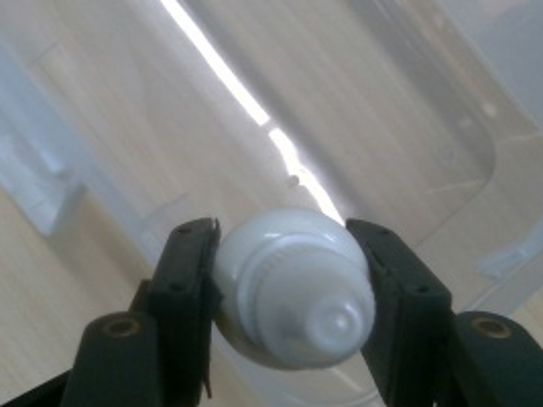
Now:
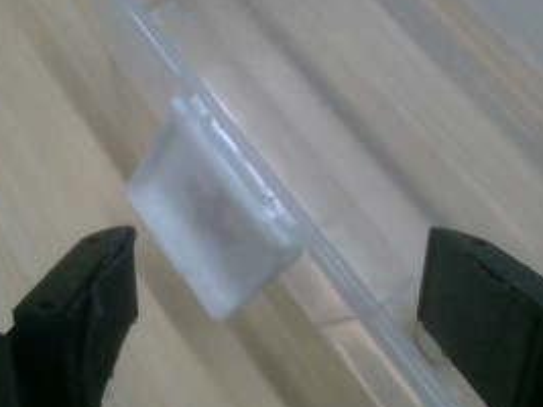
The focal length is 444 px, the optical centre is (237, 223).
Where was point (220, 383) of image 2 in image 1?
[89, 285]
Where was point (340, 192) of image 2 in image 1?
[200, 100]
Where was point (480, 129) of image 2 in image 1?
[346, 27]
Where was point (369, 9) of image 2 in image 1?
out of view
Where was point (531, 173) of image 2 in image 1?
[393, 73]
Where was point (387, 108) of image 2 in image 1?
[251, 8]
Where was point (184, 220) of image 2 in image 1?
[8, 144]
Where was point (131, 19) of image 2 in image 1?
out of view
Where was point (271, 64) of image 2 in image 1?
out of view
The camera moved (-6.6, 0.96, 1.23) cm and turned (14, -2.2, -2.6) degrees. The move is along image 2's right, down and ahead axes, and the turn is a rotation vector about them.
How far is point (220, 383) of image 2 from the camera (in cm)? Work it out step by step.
In image 1: (89, 285)
Lens distortion: small
With the camera's turn undone = (89, 285) rotated by (-14, 2.2, 2.6) degrees = (93, 393)
Shift in x = 93 - 220 = -127 px
Pixels from centre = 93 - 237 = -144 px
Depth = (focal length * move right - pixels from centre * move ahead) / shift = (444 * (-6.6) - (-144) * 1.23) / (-127) = (-2930.4 - (-177.12)) / (-127) = -2753.28 / (-127) = 21.7 cm
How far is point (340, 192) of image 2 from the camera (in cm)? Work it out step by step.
In image 1: (200, 100)
Lens distortion: small
With the camera's turn undone = (200, 100) rotated by (-14, 2.2, 2.6) degrees = (221, 211)
Shift in x = 221 - 340 = -119 px
Pixels from centre = 221 - 237 = -16 px
Depth = (focal length * move right - pixels from centre * move ahead) / shift = (444 * (-6.6) - (-16) * 1.23) / (-119) = (-2930.4 - (-19.68)) / (-119) = -2910.72 / (-119) = 24.5 cm
